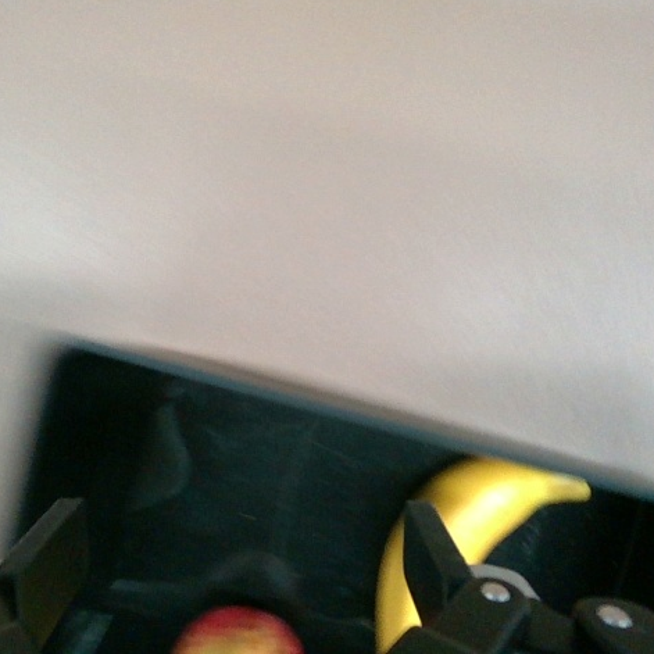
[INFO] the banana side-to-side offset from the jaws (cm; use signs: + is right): 12
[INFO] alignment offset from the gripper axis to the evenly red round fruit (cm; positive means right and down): (-1, 10)
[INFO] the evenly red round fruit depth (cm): 27
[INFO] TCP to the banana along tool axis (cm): 11
